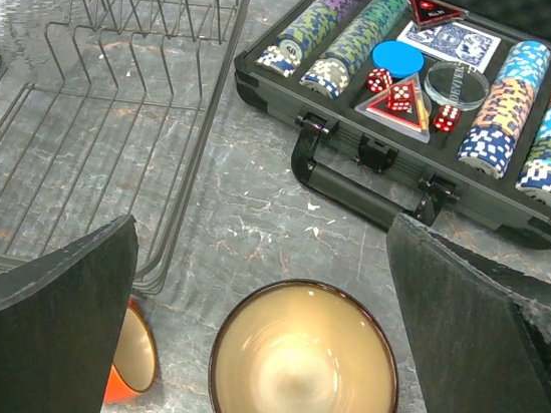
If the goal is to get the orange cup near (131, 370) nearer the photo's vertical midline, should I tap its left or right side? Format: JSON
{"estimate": "left"}
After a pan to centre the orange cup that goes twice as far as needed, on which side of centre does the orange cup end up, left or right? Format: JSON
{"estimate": "right"}
